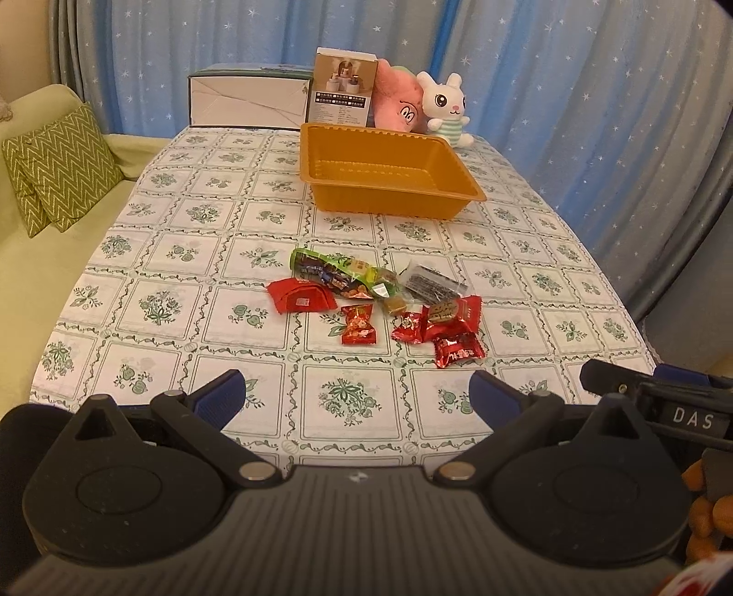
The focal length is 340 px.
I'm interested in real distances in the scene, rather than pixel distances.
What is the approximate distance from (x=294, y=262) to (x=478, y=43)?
82.9 centimetres

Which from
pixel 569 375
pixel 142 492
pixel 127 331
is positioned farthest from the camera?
pixel 569 375

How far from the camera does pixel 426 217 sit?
1.676ft

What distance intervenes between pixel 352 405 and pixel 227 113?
26.25 inches

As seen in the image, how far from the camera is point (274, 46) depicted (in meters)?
0.838

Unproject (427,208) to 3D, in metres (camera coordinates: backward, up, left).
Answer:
(-0.492, 0.121, -0.103)

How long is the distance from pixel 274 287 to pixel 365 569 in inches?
12.93

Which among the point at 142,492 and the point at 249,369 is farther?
the point at 249,369

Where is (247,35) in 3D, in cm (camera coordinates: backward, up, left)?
(-79.9, 78.4, 34.0)

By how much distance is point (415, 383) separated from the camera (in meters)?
0.313

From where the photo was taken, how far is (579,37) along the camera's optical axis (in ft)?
2.075

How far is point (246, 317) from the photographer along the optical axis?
1.097 ft

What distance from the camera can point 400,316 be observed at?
1.214ft

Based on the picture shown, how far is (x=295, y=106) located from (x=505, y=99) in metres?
0.649

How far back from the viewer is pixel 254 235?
42.4cm

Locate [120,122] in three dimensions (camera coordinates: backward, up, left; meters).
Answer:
(-1.051, 0.704, 0.996)

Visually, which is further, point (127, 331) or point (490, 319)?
point (490, 319)

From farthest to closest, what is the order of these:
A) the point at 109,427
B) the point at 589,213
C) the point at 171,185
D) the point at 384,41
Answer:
the point at 589,213 → the point at 384,41 → the point at 171,185 → the point at 109,427

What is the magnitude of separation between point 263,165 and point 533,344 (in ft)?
1.656

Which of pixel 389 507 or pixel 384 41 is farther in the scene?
pixel 384 41

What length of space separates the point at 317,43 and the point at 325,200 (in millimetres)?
727

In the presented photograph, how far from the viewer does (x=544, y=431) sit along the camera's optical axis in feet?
0.242

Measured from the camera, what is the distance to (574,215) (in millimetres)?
1070
